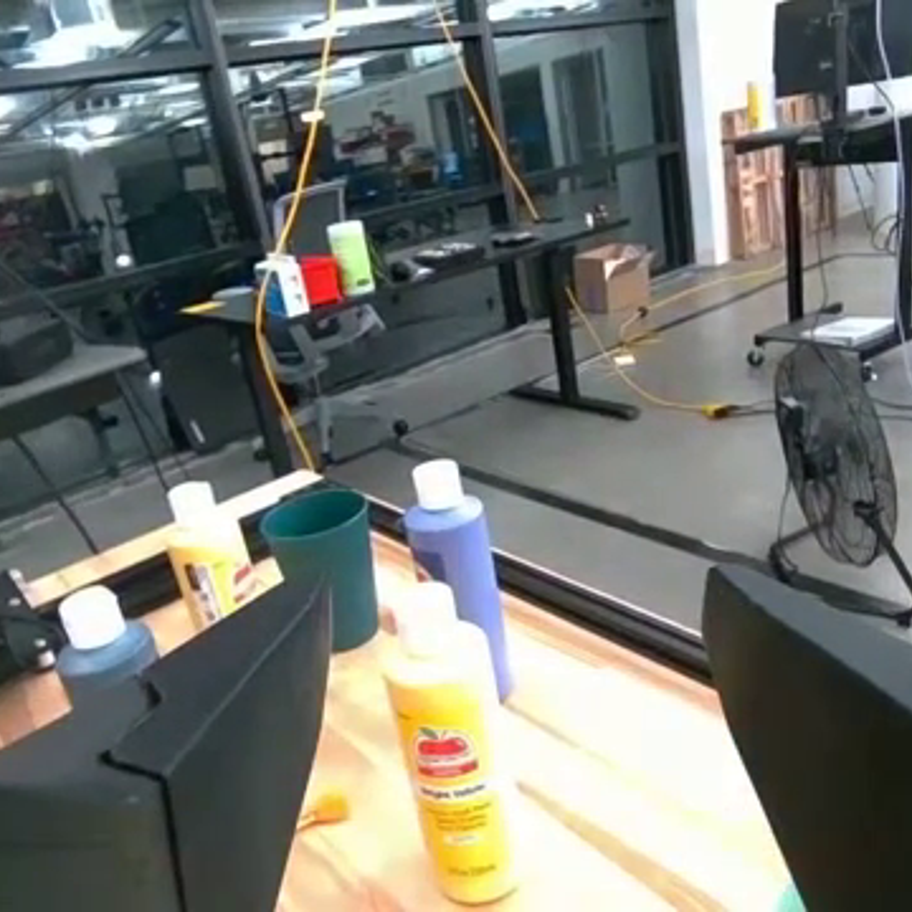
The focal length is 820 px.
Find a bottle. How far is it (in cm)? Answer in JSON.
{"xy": [434, 659], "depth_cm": 36.2}
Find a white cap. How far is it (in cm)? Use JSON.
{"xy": [92, 611], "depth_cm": 42.0}
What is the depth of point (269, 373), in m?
2.618
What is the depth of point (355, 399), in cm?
430.9
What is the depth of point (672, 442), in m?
3.061
